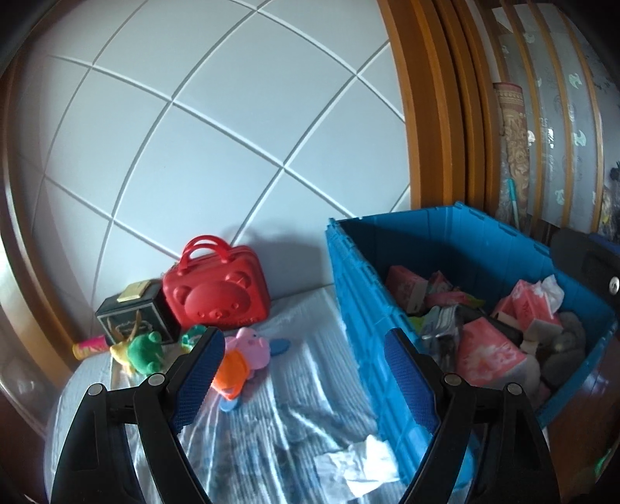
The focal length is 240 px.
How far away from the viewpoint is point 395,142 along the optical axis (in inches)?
28.17

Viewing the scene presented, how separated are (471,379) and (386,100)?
2.712ft

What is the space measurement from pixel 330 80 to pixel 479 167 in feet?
2.050

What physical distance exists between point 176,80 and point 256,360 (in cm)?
80.7

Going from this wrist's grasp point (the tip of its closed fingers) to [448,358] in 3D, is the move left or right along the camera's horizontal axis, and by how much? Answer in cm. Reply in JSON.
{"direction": "right", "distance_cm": 16.0}

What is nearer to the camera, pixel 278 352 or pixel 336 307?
pixel 278 352

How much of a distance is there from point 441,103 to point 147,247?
1071 millimetres

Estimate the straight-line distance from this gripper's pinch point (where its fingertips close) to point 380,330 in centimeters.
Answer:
14.6

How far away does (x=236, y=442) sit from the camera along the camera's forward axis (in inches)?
14.65

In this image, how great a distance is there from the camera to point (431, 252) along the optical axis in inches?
24.31

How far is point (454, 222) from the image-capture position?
0.574m

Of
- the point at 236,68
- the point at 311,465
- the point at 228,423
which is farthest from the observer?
the point at 236,68

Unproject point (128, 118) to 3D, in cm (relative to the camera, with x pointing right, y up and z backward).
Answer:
(-53.2, 43.7, -46.4)

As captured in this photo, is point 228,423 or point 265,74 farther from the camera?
point 265,74

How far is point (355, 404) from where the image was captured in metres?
0.426

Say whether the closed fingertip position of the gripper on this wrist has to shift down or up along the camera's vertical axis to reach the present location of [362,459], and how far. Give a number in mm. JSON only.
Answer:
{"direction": "down", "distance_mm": 307}

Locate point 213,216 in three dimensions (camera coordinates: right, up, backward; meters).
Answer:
(-0.277, 0.144, -0.674)

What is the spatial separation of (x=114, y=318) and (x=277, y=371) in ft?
1.805

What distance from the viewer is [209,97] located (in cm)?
52.0

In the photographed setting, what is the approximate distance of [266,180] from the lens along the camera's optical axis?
0.672 metres

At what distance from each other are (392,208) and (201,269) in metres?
0.672

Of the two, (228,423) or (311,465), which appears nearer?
(311,465)

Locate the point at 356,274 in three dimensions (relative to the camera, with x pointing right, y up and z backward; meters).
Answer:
(0.076, -0.015, -0.351)

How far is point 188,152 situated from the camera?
1.884 feet

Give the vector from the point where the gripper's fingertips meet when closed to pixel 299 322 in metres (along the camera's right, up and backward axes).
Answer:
(-0.019, -0.135, -0.563)

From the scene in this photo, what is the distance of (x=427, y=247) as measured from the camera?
0.610 metres

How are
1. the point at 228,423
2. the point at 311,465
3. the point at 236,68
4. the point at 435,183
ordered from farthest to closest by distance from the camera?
the point at 435,183 > the point at 236,68 > the point at 228,423 > the point at 311,465
